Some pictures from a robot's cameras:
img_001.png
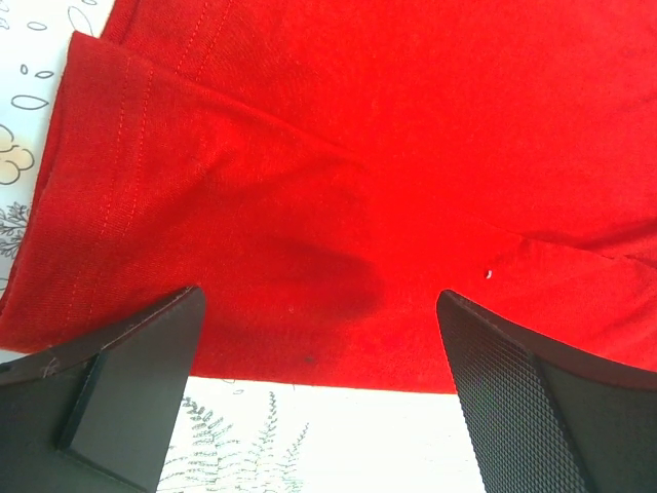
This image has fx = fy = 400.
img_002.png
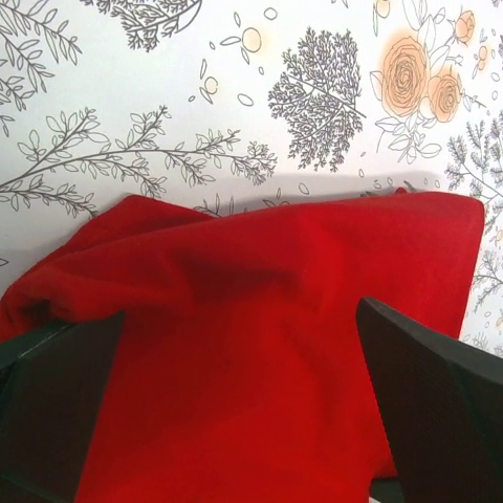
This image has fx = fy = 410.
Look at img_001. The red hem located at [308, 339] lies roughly 0.036 m from the fingertips.
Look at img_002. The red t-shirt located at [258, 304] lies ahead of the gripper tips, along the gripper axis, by 0.019 m.
